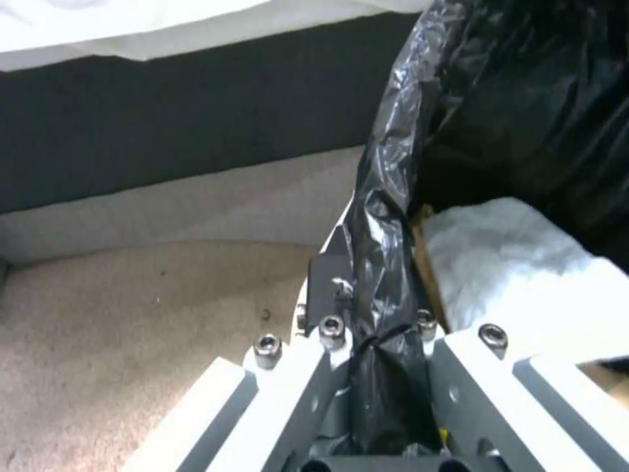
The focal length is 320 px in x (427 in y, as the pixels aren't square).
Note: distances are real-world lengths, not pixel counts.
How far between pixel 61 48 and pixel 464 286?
0.329 metres

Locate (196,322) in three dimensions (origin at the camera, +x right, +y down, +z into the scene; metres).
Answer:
(-0.188, 0.102, 0.521)

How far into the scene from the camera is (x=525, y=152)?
192mm

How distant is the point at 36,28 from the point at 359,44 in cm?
27.6

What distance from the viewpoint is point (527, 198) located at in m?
0.210

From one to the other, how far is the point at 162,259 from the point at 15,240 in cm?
24.9

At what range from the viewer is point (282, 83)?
0.346 metres

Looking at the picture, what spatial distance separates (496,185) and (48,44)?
338 mm

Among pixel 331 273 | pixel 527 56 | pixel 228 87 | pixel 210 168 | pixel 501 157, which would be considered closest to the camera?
pixel 331 273

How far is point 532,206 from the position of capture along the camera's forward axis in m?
0.212

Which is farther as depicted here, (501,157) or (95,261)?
(95,261)

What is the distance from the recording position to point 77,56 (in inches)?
10.69

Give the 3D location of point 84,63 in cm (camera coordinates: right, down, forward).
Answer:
(-20.8, -12.1, 29.0)

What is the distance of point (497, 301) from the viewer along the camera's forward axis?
0.625 ft

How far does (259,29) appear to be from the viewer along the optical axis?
0.985 ft

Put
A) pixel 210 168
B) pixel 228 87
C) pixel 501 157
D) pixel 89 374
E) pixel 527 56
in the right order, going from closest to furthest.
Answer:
pixel 527 56 → pixel 501 157 → pixel 228 87 → pixel 210 168 → pixel 89 374

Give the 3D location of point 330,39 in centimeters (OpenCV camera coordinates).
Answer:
(2.0, -15.5, 32.7)

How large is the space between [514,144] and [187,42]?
27.0cm

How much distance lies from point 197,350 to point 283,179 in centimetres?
24.0

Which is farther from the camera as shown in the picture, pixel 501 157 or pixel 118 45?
pixel 118 45

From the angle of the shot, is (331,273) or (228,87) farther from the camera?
(228,87)

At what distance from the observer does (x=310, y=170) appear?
483mm

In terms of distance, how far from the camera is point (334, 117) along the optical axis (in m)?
0.386
